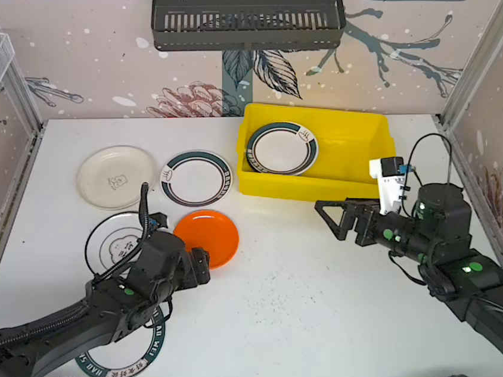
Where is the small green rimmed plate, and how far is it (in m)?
(193, 178), 1.110 m
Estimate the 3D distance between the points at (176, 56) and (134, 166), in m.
0.311
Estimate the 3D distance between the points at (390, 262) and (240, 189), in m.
0.443
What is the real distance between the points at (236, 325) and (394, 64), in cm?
79.1
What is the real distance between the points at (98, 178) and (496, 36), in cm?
104.7
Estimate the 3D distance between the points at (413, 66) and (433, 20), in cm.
14.2
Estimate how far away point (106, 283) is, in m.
0.651
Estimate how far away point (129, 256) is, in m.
0.690
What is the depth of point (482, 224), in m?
1.046
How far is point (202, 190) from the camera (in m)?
1.078
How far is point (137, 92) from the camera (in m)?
1.234
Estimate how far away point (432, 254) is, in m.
0.598
